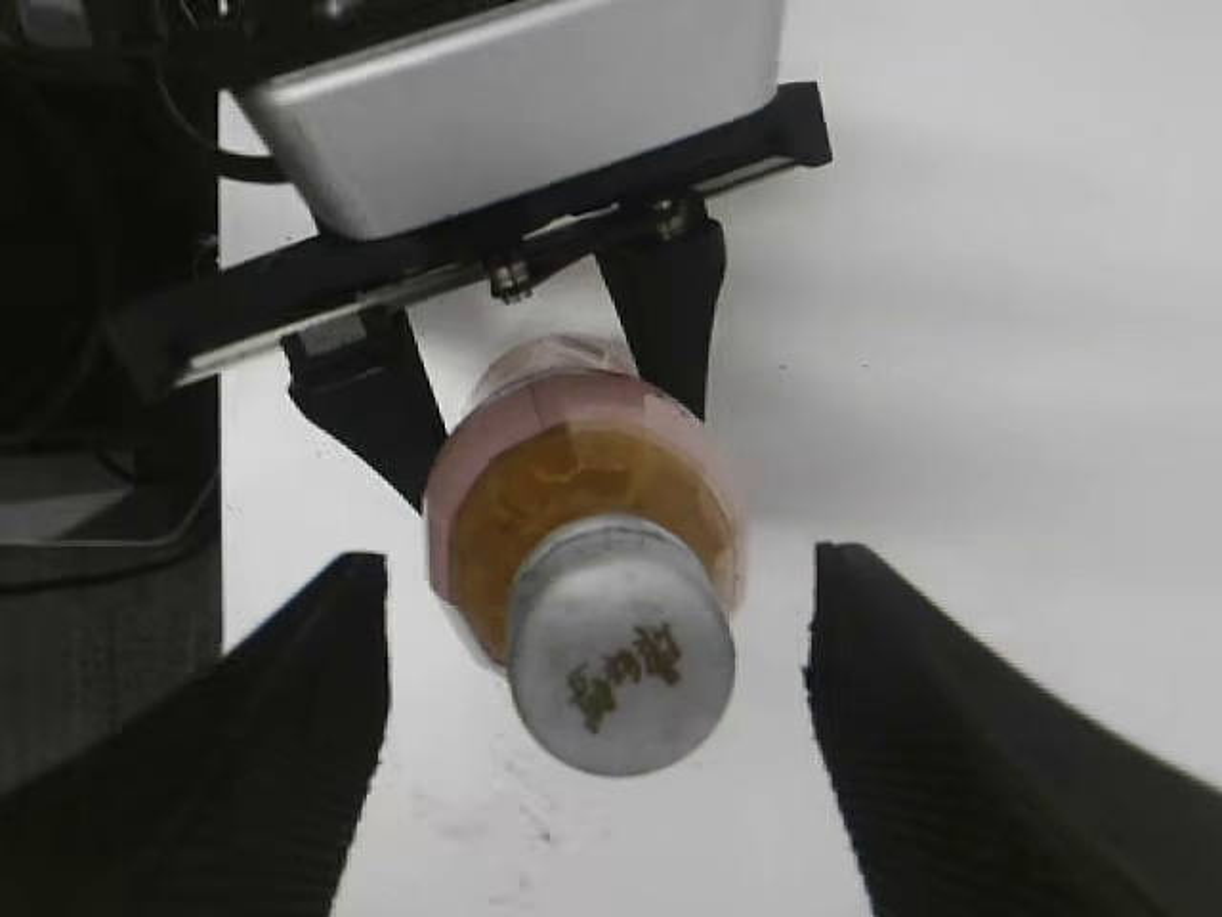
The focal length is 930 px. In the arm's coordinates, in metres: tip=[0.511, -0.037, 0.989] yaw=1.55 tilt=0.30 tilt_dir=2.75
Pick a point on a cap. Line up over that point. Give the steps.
Cap: at (621, 669)
Going straight down, the gripper lands at: (606, 619)
Error right in the image ≈ 0.001 m
Error up in the image ≈ -0.004 m
Image right, in the arm's axes = (cos(yaw), sin(yaw)) = (cos(1.55), sin(1.55)) = (0.021, 1.000)
Image up, in the arm's axes = (-sin(yaw), cos(yaw)) = (-1.000, 0.021)
Move = error right * image right + error up * image up = 0.001 * (0.021, 1.000) + (-0.004) * (-1.000, 0.021) = (0.004, 0.001) m
Goal = tip + move = (0.511, -0.037) + (0.004, 0.001) = (0.515, -0.036) m
Length of the move = sqrt(0.004^2 + 0.001^2) = 0.004 m
Lined up before the move (within 0.02 m)? 0.004 < 0.02, so yes
